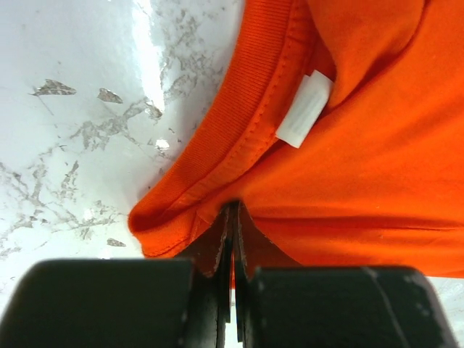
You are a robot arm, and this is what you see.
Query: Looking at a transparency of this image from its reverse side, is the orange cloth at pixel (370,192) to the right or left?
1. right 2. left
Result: 2
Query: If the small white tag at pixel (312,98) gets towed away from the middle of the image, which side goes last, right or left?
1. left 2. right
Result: 1
